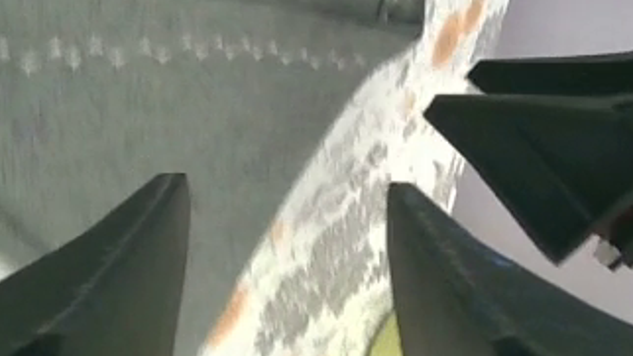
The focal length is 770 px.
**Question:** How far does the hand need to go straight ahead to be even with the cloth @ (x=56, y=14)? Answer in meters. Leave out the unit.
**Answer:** 0.081

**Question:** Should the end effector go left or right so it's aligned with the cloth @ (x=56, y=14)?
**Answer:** left

